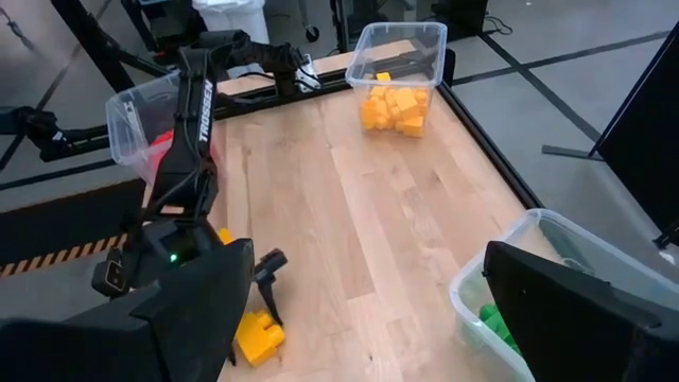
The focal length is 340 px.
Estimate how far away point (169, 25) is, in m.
2.64
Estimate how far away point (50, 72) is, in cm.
312.1
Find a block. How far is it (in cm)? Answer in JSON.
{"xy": [260, 335], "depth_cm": 49.0}
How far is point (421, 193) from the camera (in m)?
0.66
